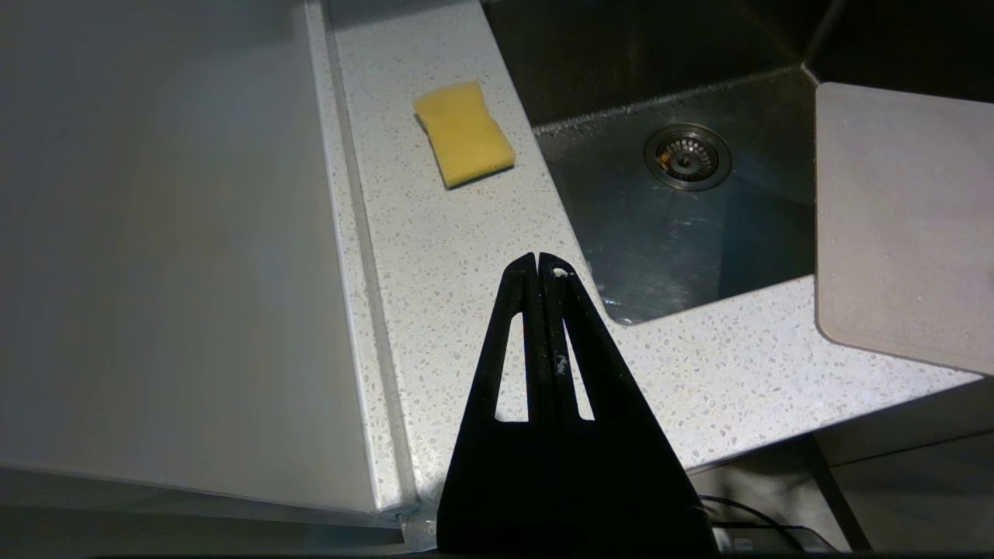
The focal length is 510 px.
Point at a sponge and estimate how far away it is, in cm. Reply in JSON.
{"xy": [463, 133], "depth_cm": 41.9}
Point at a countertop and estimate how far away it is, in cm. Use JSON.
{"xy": [465, 233], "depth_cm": 39.8}
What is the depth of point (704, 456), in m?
0.318
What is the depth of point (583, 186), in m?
0.692
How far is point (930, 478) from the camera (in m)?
0.766
